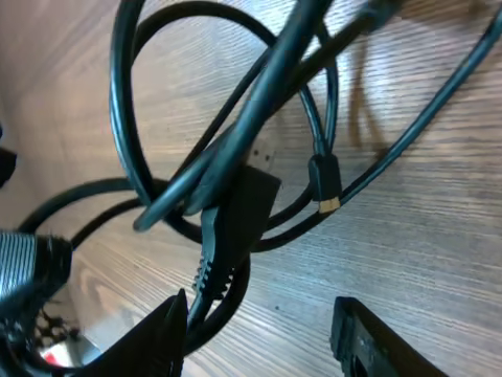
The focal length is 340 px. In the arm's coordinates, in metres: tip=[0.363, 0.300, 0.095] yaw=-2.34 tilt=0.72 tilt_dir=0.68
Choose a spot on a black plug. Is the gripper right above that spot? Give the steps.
Black plug: at (234, 225)
Spot straight below the gripper: (403, 204)
Offset right in the image ≈ -0.013 m
Offset up in the image ≈ 0.022 m, after correcting for the viewing angle (in raw pixels, the point is below the landing spot)
Image right, in the arm's axes = (cos(yaw), sin(yaw)) = (cos(-2.34), sin(-2.34)) = (-0.696, -0.718)
Image up, in the arm's axes = (-sin(yaw), cos(yaw)) = (0.718, -0.696)
Move = offset right · image right + offset up · image up = -0.013 · (-0.696, -0.718) + 0.022 · (0.718, -0.696) = (0.025, -0.006) m
Target = tip + move = (0.363, 0.300) + (0.025, -0.006) = (0.388, 0.294) m
Distance to move = √(0.025² + (-0.006)²) = 0.026 m
Lined up (within 0.02 m)? 0.026 ≥ 0.02, so no
